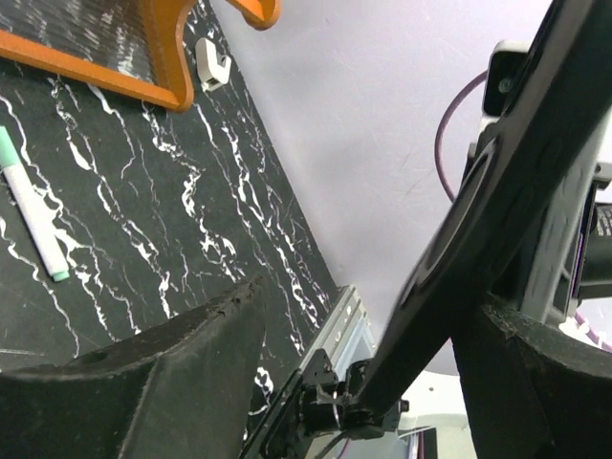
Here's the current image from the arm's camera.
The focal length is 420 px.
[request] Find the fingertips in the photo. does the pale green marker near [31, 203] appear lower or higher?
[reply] higher
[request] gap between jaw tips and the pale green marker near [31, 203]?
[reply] about 11.9 inches
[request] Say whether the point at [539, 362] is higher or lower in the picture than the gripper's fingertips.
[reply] lower
